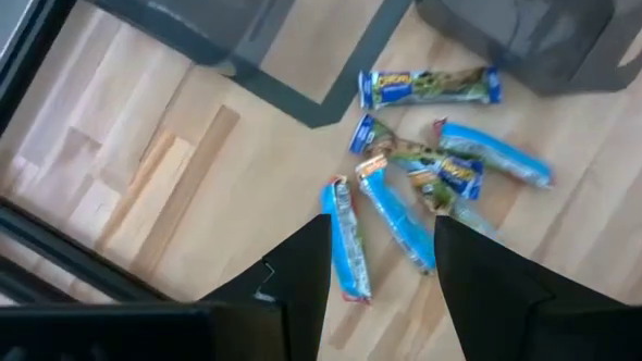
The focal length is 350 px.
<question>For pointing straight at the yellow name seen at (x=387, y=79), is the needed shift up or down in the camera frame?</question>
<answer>Move the hand up.</answer>
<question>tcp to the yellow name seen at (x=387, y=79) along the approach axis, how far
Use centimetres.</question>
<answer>Something like 24.8 cm.</answer>
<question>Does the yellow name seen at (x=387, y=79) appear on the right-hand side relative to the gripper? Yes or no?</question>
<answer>yes</answer>
